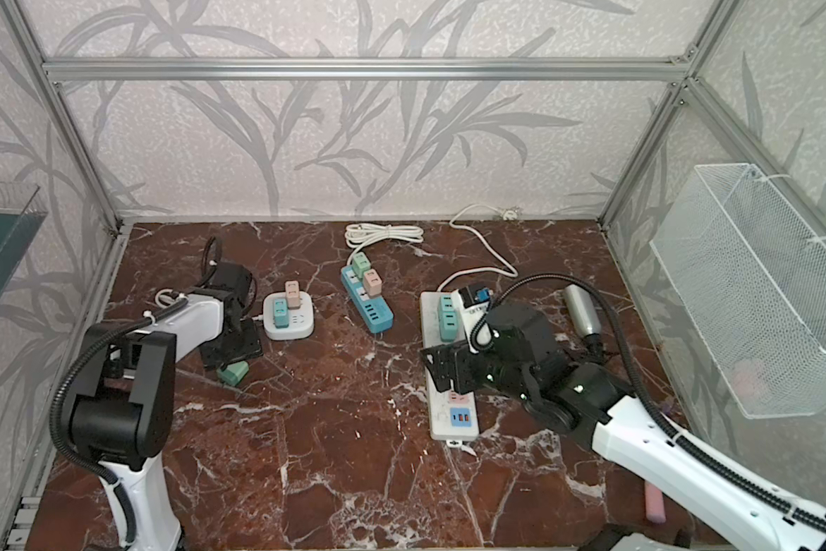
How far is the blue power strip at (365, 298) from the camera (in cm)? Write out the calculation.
Physical size ≈ 16.4 cm
Endpoints: (347, 265), (383, 331)
Size in the image = √((383 - 347)² + (331 - 265)²) = 75 px
Focal length ≈ 520 px
Depth = focal length × physical size / size in the image = 520 × 16.4 / 75 = 113.7 cm
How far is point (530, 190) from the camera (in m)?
1.240
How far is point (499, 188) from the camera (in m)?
1.238
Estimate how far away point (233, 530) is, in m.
0.817
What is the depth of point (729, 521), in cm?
45.6
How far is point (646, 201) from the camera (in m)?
1.156
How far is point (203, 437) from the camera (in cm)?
90.8
